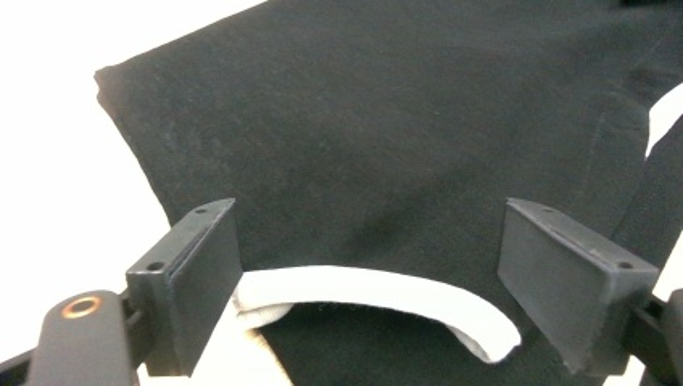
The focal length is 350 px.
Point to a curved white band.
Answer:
(379, 293)

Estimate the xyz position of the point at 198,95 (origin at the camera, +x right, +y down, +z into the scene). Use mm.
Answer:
(-79, -54, 192)

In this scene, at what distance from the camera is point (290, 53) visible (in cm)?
21.2

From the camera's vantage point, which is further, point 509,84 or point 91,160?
point 509,84

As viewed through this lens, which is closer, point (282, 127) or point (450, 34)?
point (282, 127)

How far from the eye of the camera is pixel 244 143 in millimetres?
176

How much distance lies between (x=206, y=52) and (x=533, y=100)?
196 millimetres

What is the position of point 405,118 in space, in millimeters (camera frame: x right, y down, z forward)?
(35, -41, 191)

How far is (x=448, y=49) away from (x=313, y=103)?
0.097 meters

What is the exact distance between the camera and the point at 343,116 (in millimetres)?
188

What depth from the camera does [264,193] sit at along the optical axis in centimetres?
16.6

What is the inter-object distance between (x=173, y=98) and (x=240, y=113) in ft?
0.132

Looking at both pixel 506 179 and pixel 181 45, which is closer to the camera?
pixel 506 179

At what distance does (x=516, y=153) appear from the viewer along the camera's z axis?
183mm

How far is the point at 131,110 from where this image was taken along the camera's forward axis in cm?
18.4

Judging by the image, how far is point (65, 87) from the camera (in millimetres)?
187

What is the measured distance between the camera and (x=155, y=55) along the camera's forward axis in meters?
0.208

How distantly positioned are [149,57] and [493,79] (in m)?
0.205
